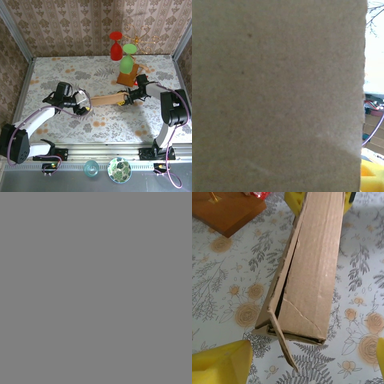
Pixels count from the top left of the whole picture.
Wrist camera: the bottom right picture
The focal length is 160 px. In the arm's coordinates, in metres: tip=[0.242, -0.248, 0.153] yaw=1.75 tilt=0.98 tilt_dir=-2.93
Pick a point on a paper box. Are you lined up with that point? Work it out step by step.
Paper box: at (314, 273)
Spot straight below the gripper: (319, 365)
Offset right in the image ~ 0.001 m
Offset up in the image ~ 0.050 m
Image right, in the arm's axes = (cos(yaw), sin(yaw)) = (cos(1.75), sin(1.75)) = (-0.178, 0.984)
Image up, in the arm's axes = (-sin(yaw), cos(yaw)) = (-0.984, -0.178)
Move = offset right * image right + offset up * image up = 0.001 * (-0.178, 0.984) + 0.050 * (-0.984, -0.178) = (-0.049, -0.008) m
New position = tip + move = (0.242, -0.248) + (-0.049, -0.008) = (0.193, -0.256) m
Distance to move = sqrt((-0.049)**2 + (-0.008)**2) = 0.050 m
Lined up (within 0.02 m)? 0.050 >= 0.02, so no
